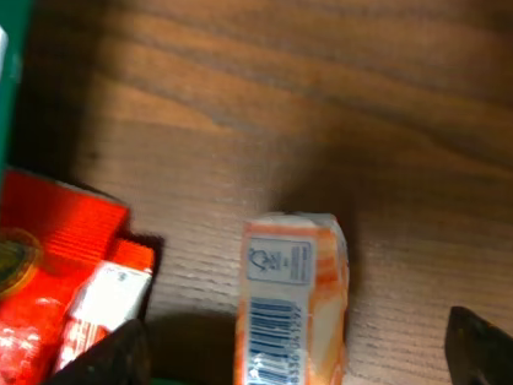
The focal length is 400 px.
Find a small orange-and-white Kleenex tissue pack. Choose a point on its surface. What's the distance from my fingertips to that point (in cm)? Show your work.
Where the fingertips would meet: at (286, 350), depth: about 9.5 cm
Small orange-and-white Kleenex tissue pack: at (289, 367), depth: about 9.9 cm
Ahead = object depth - fingertip depth = 9.9 - 9.5 = 0.4 cm
Right of the fingertips: about 0.1 cm
Down from the fingertips: about 0.6 cm
Total distance = sqrt(ahead^2 + right^2 + down^2) = sqrt(0.4^2 + 0.1^2 + 0.6^2) = 0.7 cm
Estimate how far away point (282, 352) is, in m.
0.10
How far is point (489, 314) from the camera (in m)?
0.14
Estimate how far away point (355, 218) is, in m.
0.15
